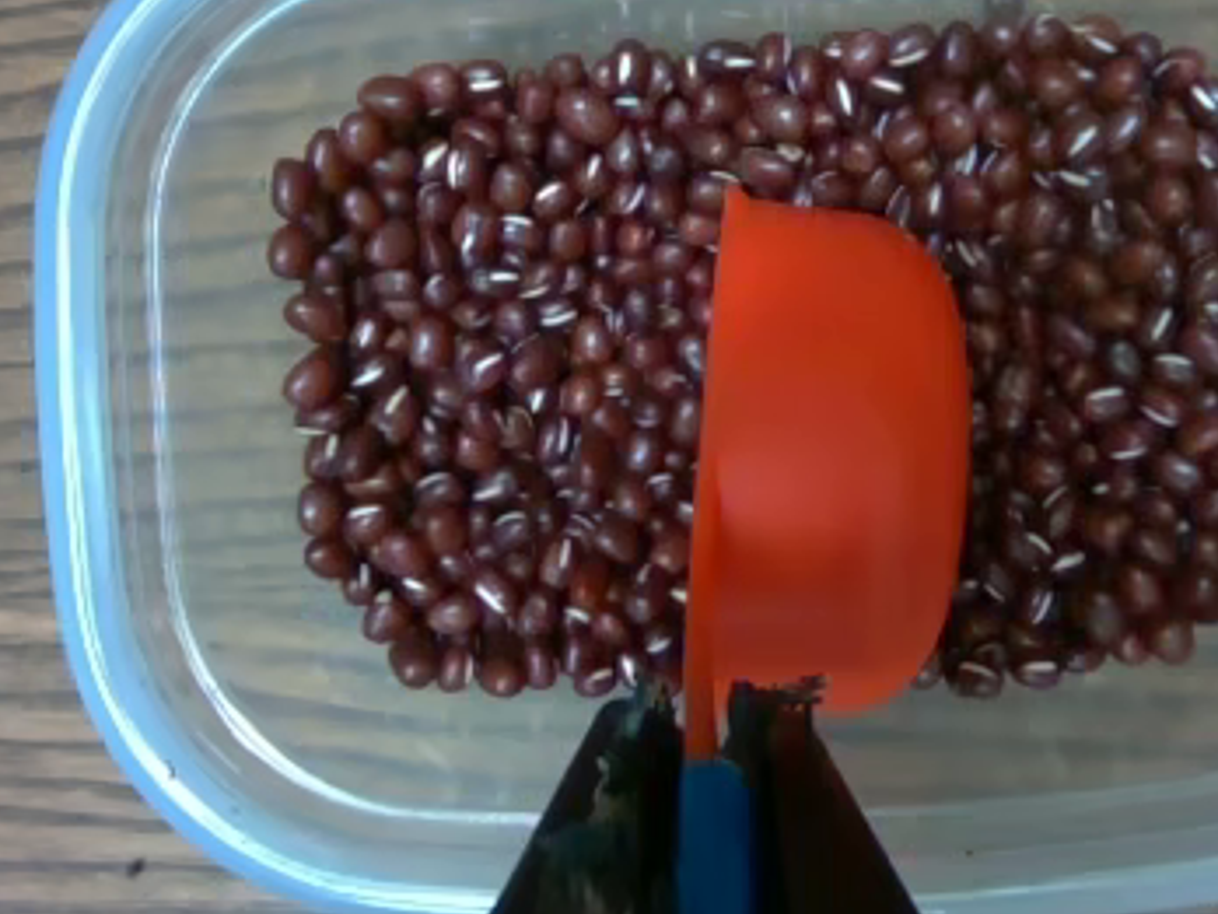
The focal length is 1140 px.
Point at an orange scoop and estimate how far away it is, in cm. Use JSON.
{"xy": [831, 488], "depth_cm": 11.2}
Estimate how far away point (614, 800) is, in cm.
7.3
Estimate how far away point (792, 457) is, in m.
0.112
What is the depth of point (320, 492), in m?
0.158
